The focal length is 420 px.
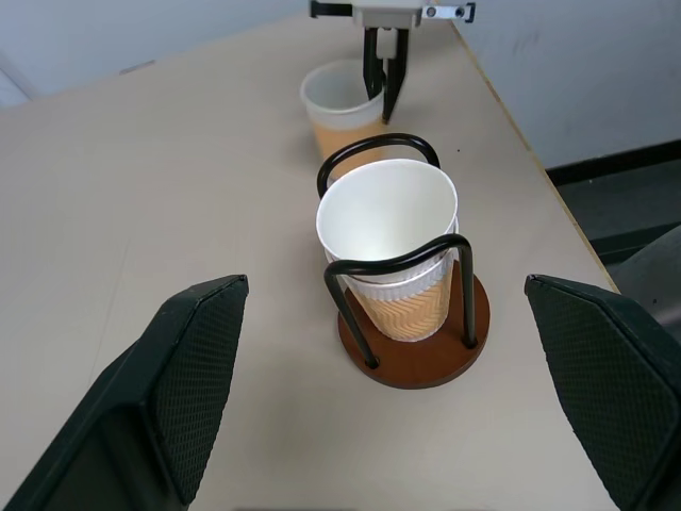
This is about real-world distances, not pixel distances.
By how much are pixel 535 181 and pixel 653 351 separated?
0.307 m

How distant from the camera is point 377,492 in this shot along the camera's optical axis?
23.5 centimetres

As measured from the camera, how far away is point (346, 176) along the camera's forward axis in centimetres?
23.7

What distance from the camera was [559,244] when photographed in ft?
0.988

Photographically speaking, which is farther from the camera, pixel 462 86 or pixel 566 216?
pixel 462 86

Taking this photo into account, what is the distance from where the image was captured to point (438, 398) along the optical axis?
10.11 inches

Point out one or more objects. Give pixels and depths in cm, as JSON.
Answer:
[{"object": "loose cup", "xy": [343, 112], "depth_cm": 31.5}]

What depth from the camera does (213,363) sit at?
8.0 cm

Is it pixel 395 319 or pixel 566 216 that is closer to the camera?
pixel 395 319

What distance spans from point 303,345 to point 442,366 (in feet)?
0.322

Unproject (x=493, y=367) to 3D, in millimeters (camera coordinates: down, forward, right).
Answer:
(69, 259, 94)

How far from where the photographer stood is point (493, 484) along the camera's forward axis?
224mm

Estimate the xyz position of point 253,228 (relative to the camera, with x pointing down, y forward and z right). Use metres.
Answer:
(-0.026, 0.382, -0.079)

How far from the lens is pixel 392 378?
263mm

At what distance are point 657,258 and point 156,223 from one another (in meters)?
0.511

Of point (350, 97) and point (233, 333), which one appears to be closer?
point (233, 333)

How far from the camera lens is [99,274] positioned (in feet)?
1.319

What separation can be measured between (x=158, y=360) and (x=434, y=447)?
0.217 metres
